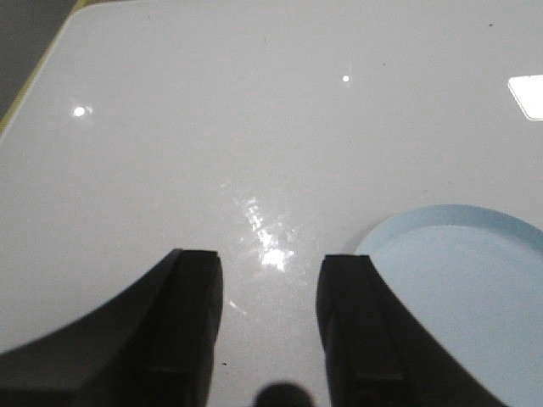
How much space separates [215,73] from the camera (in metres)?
0.55

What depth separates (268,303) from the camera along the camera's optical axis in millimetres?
338

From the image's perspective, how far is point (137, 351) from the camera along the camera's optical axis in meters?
0.07

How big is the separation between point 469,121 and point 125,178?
1.212ft

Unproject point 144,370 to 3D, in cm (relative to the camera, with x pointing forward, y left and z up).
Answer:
(7.7, 2.3, -3.4)

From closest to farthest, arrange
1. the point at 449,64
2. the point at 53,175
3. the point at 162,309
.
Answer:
the point at 162,309, the point at 53,175, the point at 449,64

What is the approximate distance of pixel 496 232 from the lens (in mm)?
357

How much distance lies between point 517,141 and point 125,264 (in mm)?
396

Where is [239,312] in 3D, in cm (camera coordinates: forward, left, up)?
(33.6, 2.6, -10.3)

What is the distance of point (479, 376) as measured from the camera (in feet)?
0.95

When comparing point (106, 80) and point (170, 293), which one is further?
point (106, 80)

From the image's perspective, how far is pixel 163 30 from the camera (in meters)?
0.63

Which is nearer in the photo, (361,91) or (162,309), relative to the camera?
(162,309)

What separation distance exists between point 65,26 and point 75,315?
50.8 centimetres

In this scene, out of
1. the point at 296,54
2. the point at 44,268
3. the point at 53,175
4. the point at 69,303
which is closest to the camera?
the point at 69,303

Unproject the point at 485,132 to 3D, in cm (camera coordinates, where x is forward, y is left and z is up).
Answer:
(43.1, -21.9, 5.3)

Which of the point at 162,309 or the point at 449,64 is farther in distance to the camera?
the point at 449,64

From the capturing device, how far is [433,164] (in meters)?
0.41

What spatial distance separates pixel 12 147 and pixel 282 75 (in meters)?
0.33

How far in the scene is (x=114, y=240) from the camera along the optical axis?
39.4 cm

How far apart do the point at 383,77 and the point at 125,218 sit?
0.34 meters

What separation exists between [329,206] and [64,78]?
1.370ft

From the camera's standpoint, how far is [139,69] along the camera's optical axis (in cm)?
57.0
